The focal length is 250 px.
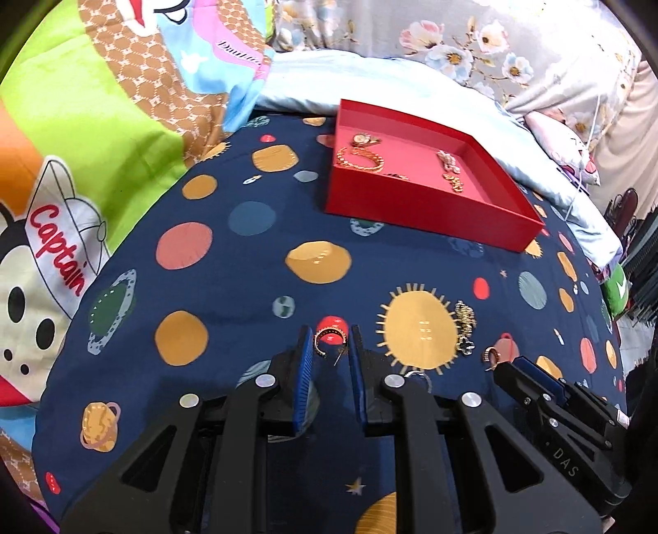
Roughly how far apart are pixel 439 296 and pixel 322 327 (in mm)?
97

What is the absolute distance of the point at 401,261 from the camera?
202 mm

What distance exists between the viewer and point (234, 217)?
204 mm

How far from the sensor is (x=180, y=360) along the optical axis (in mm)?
126

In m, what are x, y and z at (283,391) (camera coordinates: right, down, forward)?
(-0.015, 0.041, 0.076)

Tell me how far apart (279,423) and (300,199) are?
201 mm

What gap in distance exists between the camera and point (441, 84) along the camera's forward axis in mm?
775

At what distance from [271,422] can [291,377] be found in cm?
2.0

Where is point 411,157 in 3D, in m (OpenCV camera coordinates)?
(0.120, -0.160, 0.332)

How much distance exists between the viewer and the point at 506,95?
2.544 ft

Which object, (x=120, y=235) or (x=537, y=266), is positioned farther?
(x=537, y=266)

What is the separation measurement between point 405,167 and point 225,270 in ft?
0.859

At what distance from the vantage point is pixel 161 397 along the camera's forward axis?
109 mm

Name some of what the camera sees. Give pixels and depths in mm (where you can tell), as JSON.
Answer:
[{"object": "red tray", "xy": [428, 214], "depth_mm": 213}, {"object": "clover charm", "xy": [466, 345], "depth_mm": 164}, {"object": "gold hoop earring", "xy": [329, 339]}, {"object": "silver ring", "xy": [418, 376]}]

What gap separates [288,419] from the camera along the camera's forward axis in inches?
2.53

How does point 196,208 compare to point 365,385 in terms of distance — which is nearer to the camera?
point 365,385

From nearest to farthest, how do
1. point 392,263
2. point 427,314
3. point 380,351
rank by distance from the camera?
point 380,351 → point 427,314 → point 392,263

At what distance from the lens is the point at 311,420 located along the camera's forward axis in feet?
0.399
